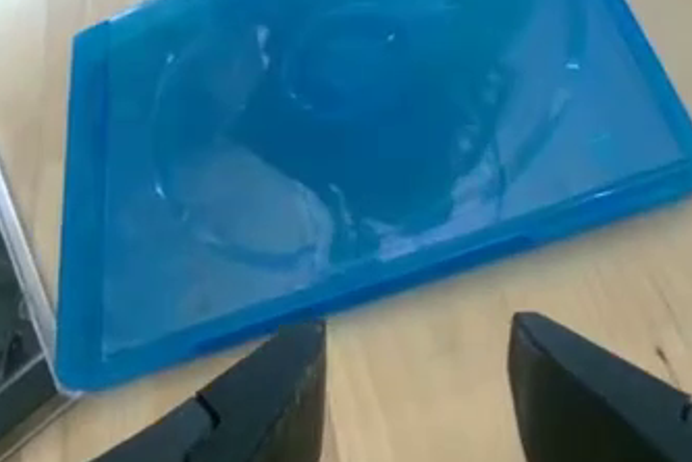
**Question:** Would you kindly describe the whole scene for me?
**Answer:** A flat, translucent blue plastic case with a faint circular shape lies on a light wooden surface. Two dark gripper fingers reach in from the bottom edge. Part of another object with a clear edge and a dark interior is visible at the left.

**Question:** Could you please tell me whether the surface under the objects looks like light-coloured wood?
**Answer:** Yes, it does

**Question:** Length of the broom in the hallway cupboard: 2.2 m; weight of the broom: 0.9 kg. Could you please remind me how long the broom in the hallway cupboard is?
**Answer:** The broom in the hallway cupboard is 2.2 m long.

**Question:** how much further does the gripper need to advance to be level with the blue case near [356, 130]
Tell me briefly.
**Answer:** 0.10 metres more.

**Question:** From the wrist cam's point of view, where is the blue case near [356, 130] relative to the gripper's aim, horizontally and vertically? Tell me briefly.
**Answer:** Jog 0.01 metres left and 0.02 metres up.

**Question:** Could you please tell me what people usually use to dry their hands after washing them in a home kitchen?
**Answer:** A tea towel or hand towel

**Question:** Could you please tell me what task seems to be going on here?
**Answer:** Possibly reaching for a flat case

